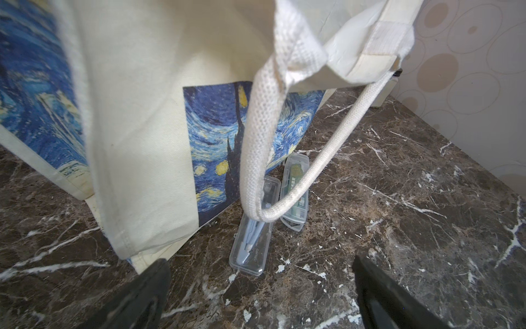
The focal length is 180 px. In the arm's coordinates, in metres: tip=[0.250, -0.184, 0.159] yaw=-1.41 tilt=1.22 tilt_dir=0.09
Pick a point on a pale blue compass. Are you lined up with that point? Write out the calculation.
Pale blue compass: at (252, 241)
Spot straight below the gripper: (235, 308)
Gap right in the image: about 0.016 m
Gap up in the image: about 0.065 m
Image right, in the arm's axes = (cos(yaw), sin(yaw)) = (cos(-1.41), sin(-1.41)) = (0.160, -0.987)
Image up, in the arm's axes = (-sin(yaw), cos(yaw)) = (0.987, 0.160)
Move = gap right * image right + gap up * image up = 0.016 * (0.160, -0.987) + 0.065 * (0.987, 0.160) = (0.067, -0.005) m
New position = tip + move = (0.250, -0.184) + (0.067, -0.005) = (0.317, -0.189) m
Length of the move = sqrt(0.067^2 + (-0.005)^2) = 0.067 m
Lined up (within 0.02 m)? 0.067 >= 0.02, so no
